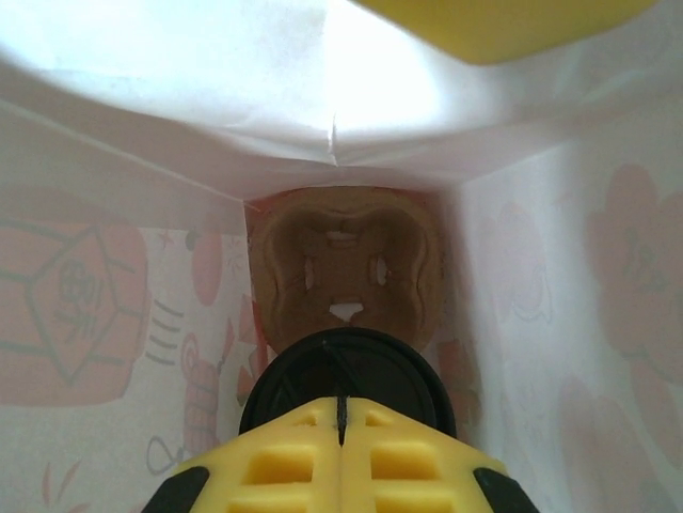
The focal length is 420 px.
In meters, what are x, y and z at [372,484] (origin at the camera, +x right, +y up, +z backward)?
(0.004, -0.031, -0.059)

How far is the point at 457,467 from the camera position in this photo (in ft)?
0.20

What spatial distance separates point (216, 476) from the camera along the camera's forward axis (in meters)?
0.06

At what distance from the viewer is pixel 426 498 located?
5.7 centimetres

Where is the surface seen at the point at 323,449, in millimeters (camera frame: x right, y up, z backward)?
(-3, -31, -68)

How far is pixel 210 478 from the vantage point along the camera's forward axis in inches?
2.37

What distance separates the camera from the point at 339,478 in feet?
0.20

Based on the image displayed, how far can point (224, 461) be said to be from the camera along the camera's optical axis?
2.55 inches

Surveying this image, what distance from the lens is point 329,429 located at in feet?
0.25

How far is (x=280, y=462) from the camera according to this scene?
72mm

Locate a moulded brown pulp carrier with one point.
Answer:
(344, 267)

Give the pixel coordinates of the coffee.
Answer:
[352, 363]
